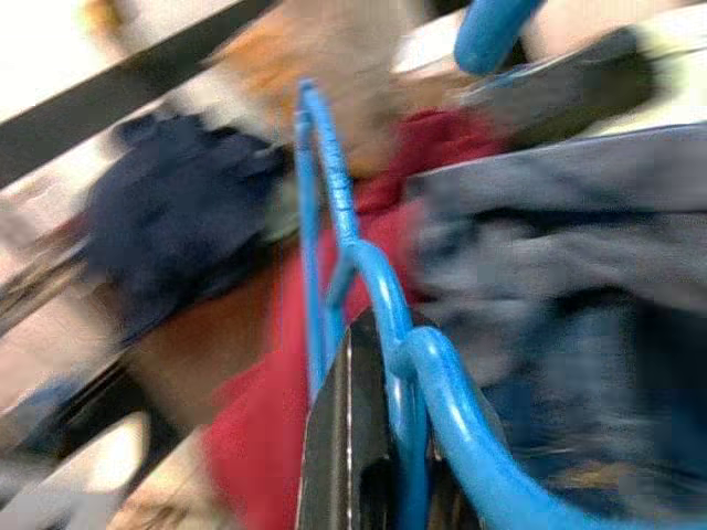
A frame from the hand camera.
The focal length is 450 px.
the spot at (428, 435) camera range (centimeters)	6.6
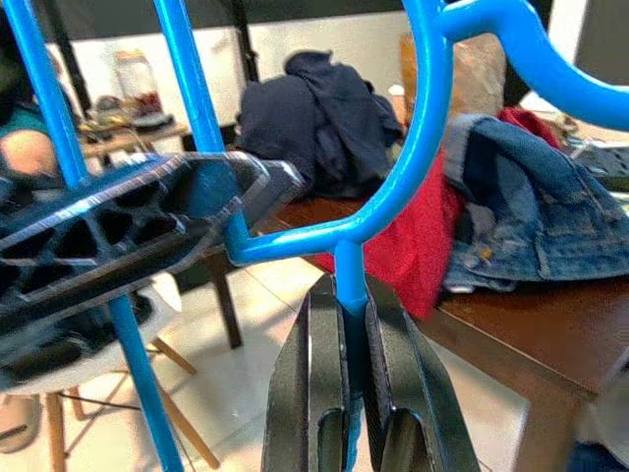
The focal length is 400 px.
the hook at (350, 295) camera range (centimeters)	8.6
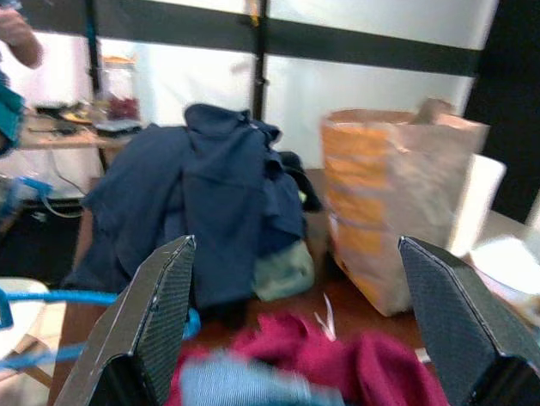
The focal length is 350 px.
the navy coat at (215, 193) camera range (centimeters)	47.4
